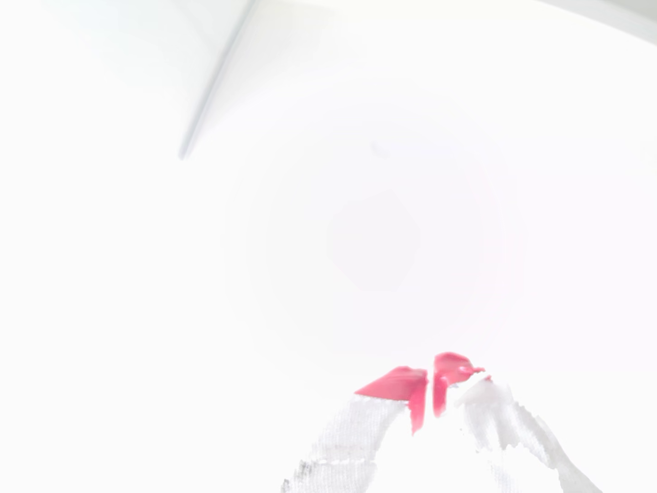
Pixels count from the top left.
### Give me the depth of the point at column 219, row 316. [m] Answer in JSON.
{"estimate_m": 0.415}

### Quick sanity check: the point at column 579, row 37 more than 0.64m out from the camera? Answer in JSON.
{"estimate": false}

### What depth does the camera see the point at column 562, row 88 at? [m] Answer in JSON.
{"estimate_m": 0.423}

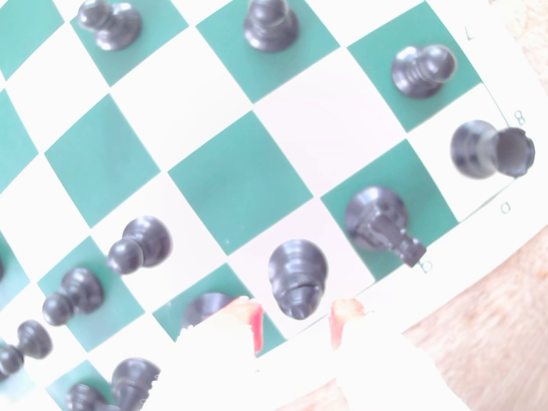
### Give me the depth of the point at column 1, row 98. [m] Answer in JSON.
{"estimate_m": 0.153}

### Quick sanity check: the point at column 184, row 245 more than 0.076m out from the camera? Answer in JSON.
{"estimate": true}

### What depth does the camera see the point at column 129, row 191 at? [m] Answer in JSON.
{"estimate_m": 0.157}

